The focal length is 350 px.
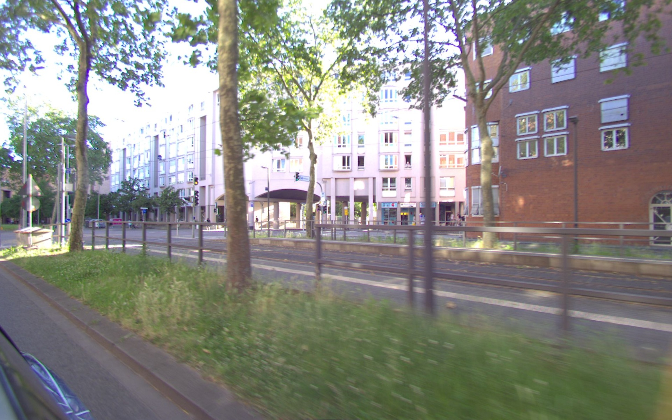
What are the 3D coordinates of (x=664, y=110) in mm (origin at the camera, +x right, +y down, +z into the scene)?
(19871, -5704, 20768)

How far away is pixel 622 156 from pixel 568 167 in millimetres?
2869

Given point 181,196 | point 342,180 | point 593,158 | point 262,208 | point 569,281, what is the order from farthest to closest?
point 181,196 → point 262,208 → point 342,180 → point 593,158 → point 569,281

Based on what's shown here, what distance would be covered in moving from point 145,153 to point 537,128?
2720 inches

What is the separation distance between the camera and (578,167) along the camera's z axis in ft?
38.4

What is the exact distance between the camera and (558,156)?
24.3m

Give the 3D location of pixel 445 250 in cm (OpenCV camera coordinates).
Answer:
(406, 142, 1239)

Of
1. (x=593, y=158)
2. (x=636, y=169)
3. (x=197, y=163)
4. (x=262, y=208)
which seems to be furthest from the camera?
(x=197, y=163)

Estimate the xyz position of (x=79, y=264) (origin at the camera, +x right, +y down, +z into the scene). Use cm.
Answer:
(-648, 138, 900)

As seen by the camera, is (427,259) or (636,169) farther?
(636,169)

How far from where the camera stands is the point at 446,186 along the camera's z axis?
42.4 m

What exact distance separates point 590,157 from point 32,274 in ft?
94.7

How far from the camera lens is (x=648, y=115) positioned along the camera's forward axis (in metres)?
21.3

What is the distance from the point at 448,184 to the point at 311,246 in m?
30.1

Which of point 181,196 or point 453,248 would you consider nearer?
point 453,248

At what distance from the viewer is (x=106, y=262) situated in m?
8.89

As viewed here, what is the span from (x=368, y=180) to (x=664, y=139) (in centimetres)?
2782

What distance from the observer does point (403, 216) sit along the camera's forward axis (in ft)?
157

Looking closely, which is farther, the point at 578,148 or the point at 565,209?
the point at 565,209

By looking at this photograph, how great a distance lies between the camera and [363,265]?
416 inches

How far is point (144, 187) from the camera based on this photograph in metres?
70.6

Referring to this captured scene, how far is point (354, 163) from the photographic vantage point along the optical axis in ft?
144

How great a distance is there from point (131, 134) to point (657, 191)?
8533 cm
